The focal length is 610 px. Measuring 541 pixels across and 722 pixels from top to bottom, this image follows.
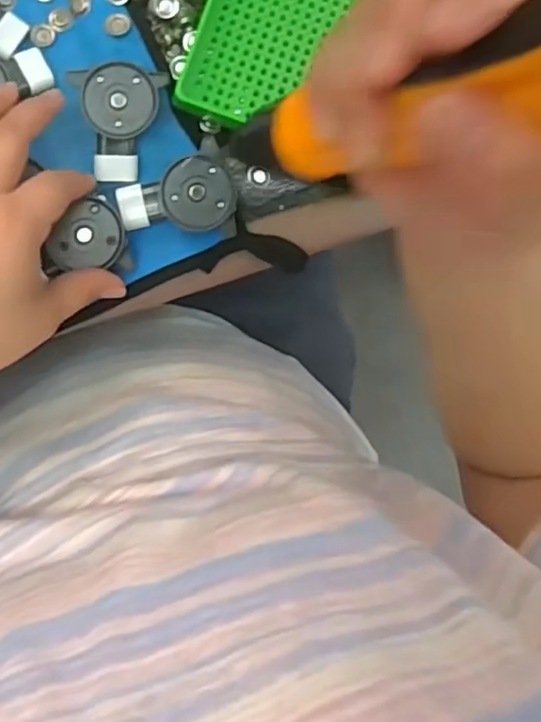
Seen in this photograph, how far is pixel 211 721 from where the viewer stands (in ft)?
0.784

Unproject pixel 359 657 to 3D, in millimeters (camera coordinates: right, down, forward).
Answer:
(25, 95, 252)

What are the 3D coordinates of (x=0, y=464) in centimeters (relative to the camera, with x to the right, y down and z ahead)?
(-15.2, 5.4, 34.0)

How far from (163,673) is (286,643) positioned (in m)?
0.045

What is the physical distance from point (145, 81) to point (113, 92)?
0.75 inches

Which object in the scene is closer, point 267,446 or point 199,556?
point 199,556

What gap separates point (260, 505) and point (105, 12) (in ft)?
0.898

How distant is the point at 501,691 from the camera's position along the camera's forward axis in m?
0.245

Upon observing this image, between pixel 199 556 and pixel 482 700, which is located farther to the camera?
pixel 199 556

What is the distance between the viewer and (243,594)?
0.877 feet

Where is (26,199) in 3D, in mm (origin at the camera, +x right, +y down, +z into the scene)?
(-110, -72, 251)

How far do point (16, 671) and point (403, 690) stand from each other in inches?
5.29

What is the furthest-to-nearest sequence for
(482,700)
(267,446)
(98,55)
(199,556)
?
(267,446) > (98,55) > (199,556) > (482,700)

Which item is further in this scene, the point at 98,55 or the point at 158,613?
the point at 98,55

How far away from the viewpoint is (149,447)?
1.119 ft

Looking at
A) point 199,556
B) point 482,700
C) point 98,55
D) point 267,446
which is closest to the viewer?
point 482,700

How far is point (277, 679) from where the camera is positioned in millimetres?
249

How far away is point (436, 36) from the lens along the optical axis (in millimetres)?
134

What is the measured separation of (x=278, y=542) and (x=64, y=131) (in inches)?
9.40

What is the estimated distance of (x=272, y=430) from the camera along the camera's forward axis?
38.0 centimetres

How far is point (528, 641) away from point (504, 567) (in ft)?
0.112

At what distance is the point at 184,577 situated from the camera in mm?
270

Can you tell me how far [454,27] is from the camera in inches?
5.17
